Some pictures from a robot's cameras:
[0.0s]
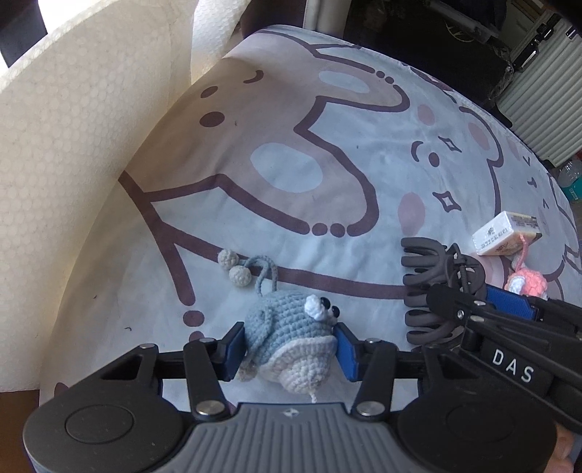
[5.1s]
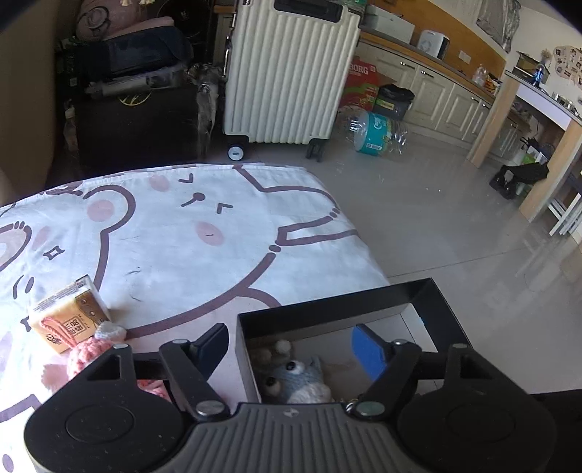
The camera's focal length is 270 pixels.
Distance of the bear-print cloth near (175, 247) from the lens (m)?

0.305 m

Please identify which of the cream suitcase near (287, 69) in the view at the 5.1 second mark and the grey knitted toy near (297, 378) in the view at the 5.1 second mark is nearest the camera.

The grey knitted toy

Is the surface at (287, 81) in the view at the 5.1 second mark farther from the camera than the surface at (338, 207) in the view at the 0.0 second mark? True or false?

True

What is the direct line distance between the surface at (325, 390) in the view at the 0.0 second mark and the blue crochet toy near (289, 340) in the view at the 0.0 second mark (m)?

0.075 m

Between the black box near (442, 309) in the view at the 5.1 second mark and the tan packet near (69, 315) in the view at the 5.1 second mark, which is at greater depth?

The black box

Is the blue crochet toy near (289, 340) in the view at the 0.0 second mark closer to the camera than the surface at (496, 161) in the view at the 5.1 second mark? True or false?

True

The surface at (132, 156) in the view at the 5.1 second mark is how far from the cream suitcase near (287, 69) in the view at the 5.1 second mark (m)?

0.485 m

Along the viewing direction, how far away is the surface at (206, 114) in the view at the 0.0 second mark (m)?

0.236 m

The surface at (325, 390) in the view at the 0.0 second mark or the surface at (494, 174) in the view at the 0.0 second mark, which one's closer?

The surface at (325, 390) in the view at the 0.0 second mark

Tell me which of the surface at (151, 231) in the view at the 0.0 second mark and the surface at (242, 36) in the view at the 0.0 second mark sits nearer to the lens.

The surface at (151, 231) in the view at the 0.0 second mark

